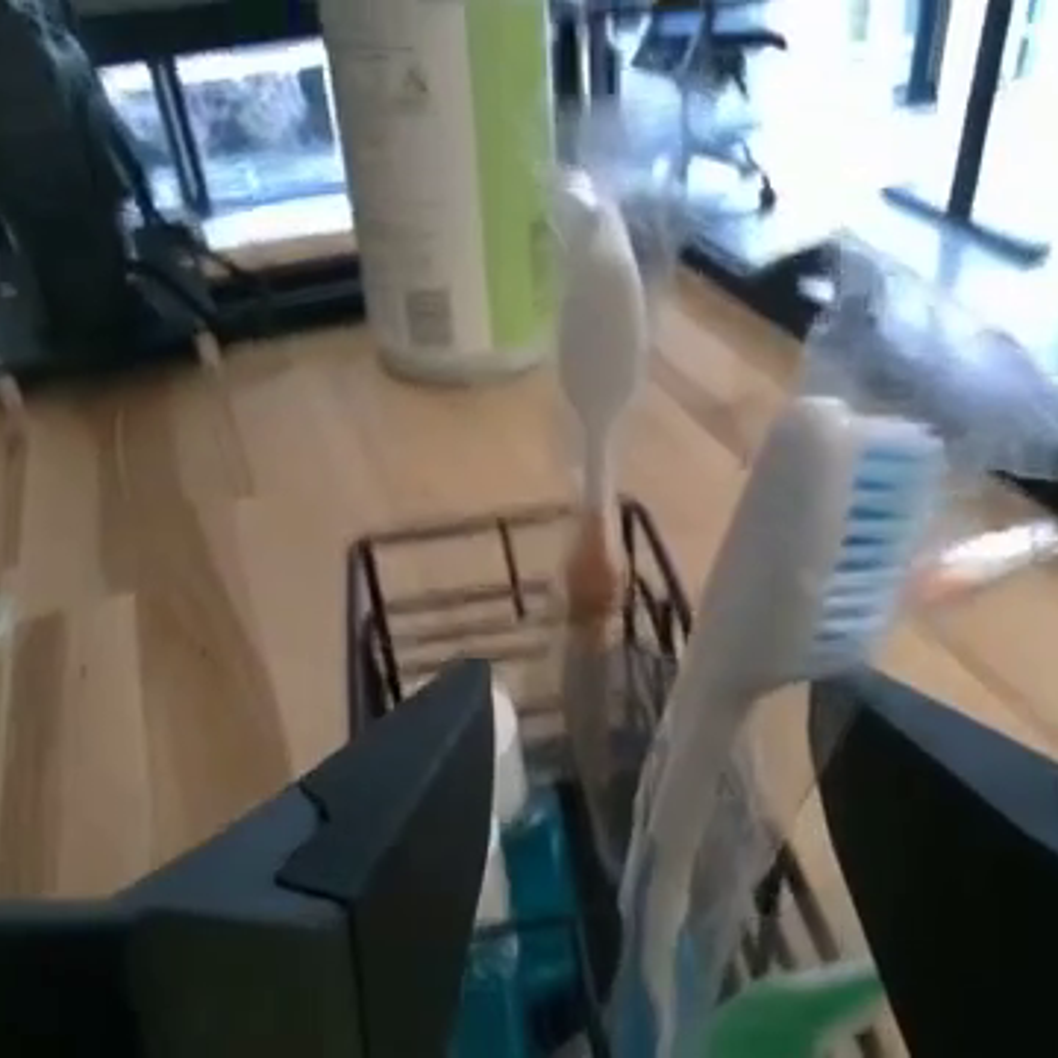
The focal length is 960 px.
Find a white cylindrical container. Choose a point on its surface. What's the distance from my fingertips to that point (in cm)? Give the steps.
Where the fingertips would meet: at (672, 690), depth ≈ 10.9 cm
White cylindrical container: at (436, 60), depth ≈ 41.9 cm
Forward = object depth − fingertip depth = 41.9 − 10.9 = 31.0 cm
Right of the fingertips ≈ -7.4 cm
Down from the fingertips ≈ -22.6 cm
Distance = √(forward² + right² + down²) = √(31.0² + (-7.4)² + (-22.6)²) = 39.1 cm
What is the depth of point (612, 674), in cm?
20.2
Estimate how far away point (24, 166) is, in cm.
46.7
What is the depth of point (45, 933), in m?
0.034
